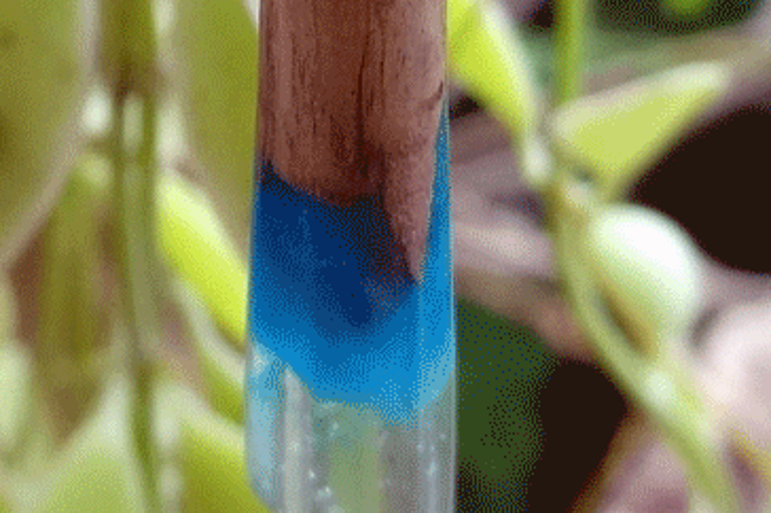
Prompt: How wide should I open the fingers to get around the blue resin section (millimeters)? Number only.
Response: 10

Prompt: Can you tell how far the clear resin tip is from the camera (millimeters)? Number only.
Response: 114

